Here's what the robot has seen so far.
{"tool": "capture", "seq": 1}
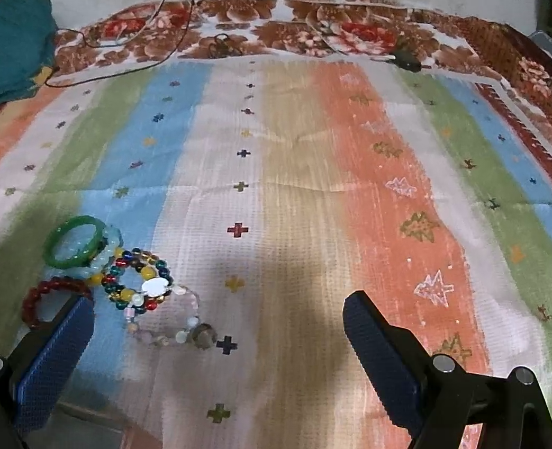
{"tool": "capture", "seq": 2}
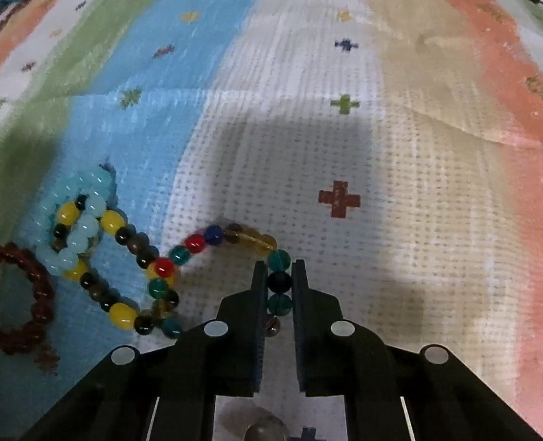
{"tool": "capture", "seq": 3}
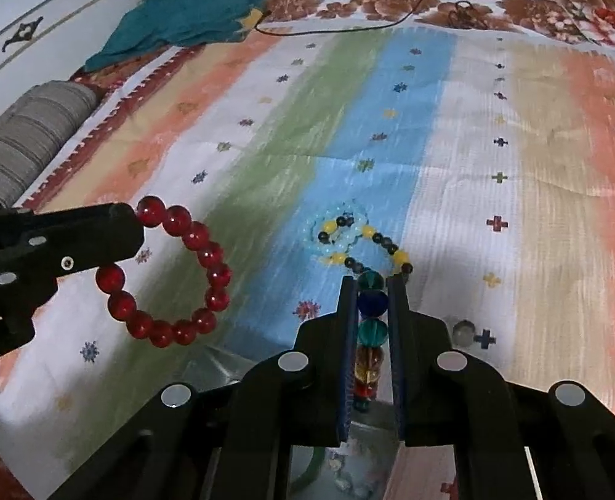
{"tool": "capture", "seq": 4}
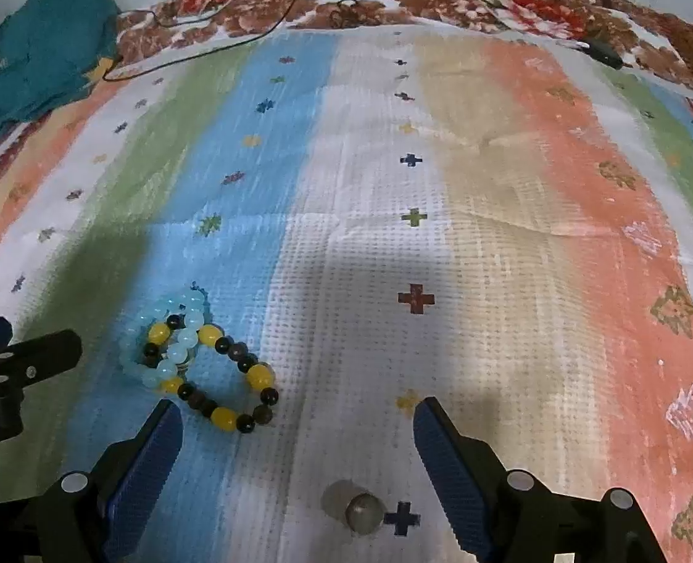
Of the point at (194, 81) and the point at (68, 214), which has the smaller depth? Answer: Should be the point at (68, 214).
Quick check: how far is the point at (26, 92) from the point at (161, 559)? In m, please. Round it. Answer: About 0.83 m.
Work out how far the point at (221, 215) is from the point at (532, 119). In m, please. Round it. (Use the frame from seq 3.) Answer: I'd say 0.39 m.
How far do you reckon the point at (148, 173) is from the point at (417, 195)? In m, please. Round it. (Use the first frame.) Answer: Estimated: 0.32 m.
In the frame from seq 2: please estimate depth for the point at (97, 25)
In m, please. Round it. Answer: It's 0.23 m away.
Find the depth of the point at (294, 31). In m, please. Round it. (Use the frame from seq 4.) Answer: Somewhere near 0.50 m.
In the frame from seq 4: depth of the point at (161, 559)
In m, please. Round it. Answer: Looks like 0.13 m.
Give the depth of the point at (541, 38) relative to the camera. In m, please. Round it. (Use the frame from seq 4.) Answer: The camera is 0.46 m from the point at (541, 38).
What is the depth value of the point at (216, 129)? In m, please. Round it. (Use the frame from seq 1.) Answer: Close to 0.44 m.
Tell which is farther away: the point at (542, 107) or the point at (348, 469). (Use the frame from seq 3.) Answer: Farther: the point at (542, 107)
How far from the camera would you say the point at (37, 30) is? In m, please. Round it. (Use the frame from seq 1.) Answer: The camera is 0.66 m from the point at (37, 30).
